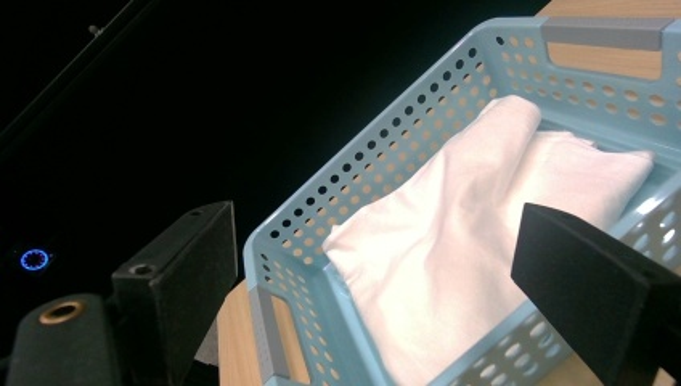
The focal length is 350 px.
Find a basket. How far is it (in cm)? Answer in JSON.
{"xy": [354, 200], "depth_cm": 33.4}
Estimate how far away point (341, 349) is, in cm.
27.5
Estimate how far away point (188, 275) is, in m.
0.070
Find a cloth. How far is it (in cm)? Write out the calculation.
Pixel: (473, 217)
Edge pixels: (363, 319), (578, 138)
Apparent size = sqrt((578 - 363)^2 + (319 - 138)^2) = 281 px
Physical size: about 20.4 cm
Depth = focal length * physical size / apparent size = 350 * 20.4 / 281 = 25.4 cm
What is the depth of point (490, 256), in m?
0.225
